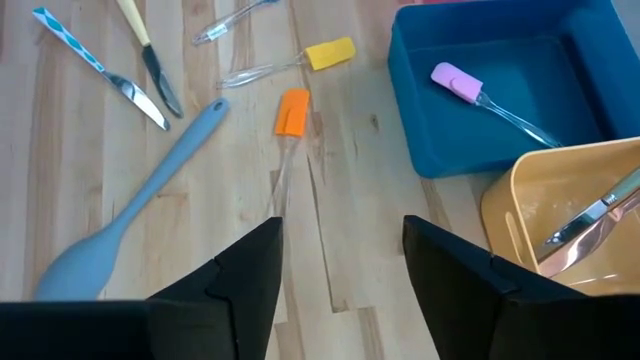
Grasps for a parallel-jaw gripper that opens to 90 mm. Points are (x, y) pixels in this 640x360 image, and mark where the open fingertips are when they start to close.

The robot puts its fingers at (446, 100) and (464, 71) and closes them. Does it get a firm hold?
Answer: Yes

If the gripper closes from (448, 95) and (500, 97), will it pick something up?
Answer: No

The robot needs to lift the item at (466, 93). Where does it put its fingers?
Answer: [[447, 105], [466, 68]]

